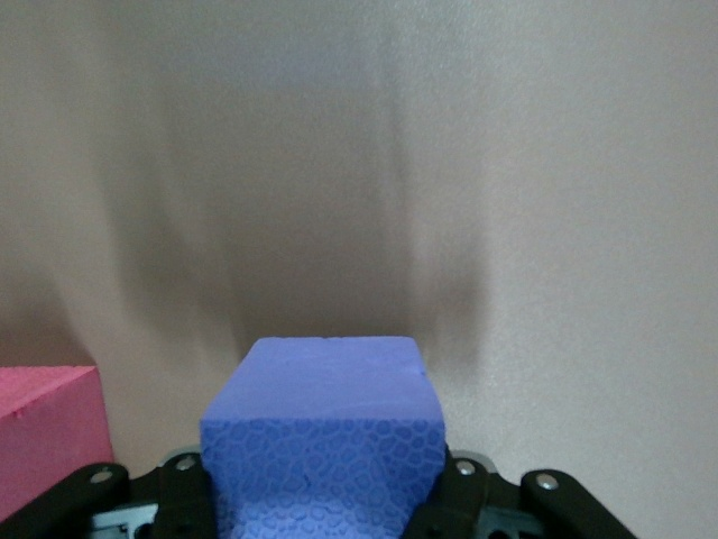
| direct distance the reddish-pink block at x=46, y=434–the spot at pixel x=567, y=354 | 7.9 inches |
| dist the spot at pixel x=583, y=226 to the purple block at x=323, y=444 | 4.8 inches |
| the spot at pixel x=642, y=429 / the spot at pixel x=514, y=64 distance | 5.8 inches |
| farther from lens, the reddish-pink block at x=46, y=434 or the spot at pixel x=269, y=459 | The reddish-pink block at x=46, y=434 |
